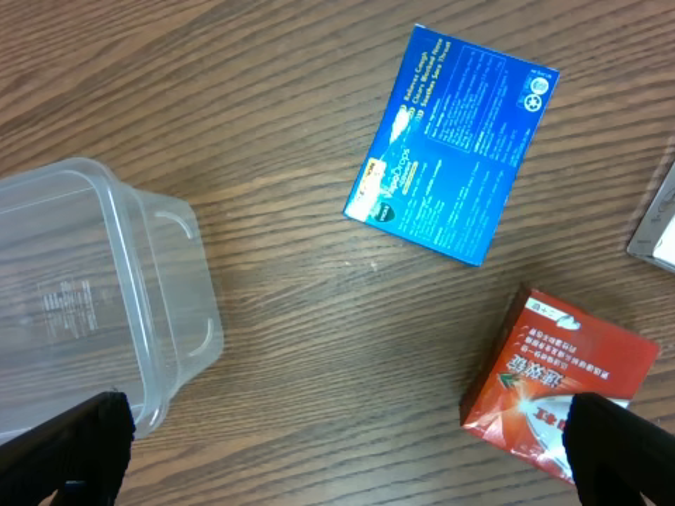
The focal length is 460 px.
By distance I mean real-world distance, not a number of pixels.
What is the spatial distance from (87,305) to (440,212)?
25.3 centimetres

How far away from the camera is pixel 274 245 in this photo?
298mm

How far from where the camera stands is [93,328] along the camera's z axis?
1.063ft

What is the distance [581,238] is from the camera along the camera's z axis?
0.863 ft

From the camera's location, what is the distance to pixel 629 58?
0.836 ft

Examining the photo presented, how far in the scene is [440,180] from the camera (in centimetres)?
24.8

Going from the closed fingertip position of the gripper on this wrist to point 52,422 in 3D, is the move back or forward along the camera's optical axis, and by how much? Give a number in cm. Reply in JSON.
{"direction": "back", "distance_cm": 1.7}

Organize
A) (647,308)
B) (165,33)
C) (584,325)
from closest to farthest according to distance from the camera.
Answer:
(584,325)
(647,308)
(165,33)

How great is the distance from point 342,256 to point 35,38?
0.890 feet

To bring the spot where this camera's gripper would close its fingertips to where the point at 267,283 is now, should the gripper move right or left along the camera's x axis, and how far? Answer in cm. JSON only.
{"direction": "left", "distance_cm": 4.6}

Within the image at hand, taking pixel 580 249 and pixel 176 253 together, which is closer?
pixel 176 253

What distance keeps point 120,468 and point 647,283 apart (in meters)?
0.278

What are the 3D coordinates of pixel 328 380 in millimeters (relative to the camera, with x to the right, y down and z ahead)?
(-6, 82, 294)

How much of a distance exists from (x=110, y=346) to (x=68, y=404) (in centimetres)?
5.7

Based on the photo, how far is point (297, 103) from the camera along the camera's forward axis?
0.292 meters

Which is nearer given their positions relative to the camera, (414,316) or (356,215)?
(356,215)

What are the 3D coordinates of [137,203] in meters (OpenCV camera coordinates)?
(-0.090, -0.023, 0.206)

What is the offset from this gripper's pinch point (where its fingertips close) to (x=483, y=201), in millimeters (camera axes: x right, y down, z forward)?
(78, -62, 150)

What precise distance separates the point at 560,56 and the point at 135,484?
395mm

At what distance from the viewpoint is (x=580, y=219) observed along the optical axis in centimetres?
26.3

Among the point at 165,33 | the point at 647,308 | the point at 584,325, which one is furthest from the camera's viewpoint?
the point at 165,33

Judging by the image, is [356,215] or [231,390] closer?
[356,215]

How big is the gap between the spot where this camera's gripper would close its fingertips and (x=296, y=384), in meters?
0.212

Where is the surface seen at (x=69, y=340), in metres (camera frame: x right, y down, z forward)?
(-0.192, 0.063, 0.328)

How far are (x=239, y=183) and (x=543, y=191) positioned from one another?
0.620 ft

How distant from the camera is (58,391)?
33.2 cm

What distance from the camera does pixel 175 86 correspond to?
0.307m
